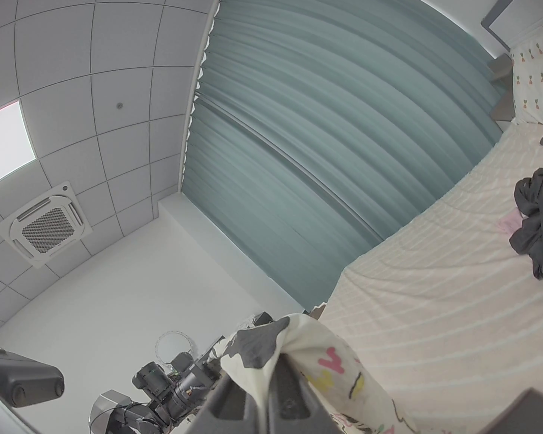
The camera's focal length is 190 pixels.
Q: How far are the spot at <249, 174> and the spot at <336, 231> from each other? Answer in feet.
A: 3.7 feet
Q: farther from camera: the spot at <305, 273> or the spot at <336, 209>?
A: the spot at <305, 273>
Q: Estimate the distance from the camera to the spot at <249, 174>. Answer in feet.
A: 7.2 feet
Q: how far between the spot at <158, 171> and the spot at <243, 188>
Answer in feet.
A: 4.3 feet
